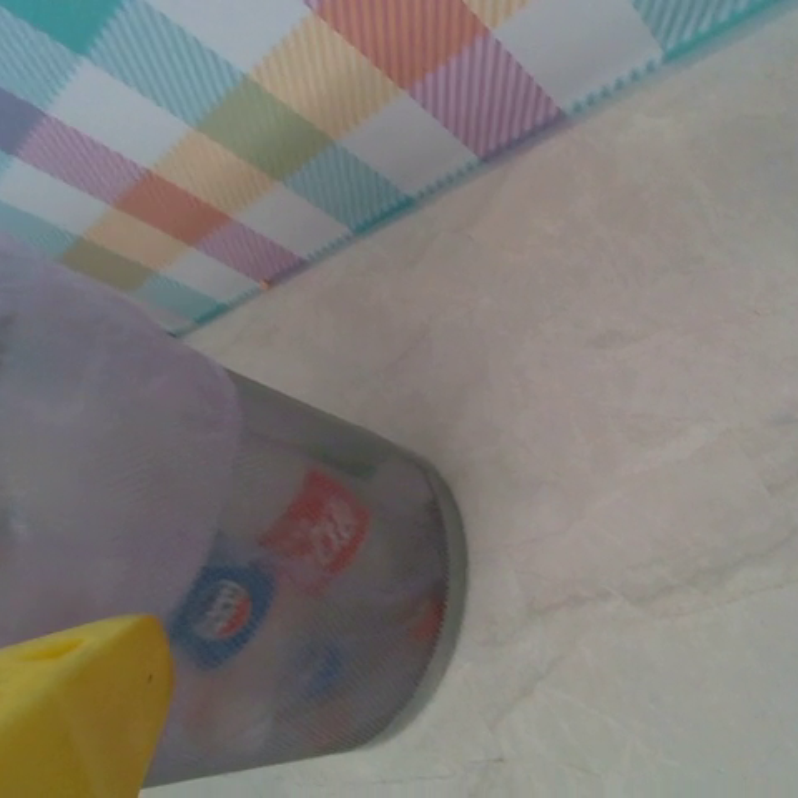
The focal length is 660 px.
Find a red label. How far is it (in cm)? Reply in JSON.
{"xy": [320, 532], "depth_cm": 33.2}
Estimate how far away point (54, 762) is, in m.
0.070
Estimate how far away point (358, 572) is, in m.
0.350
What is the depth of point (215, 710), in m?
0.290
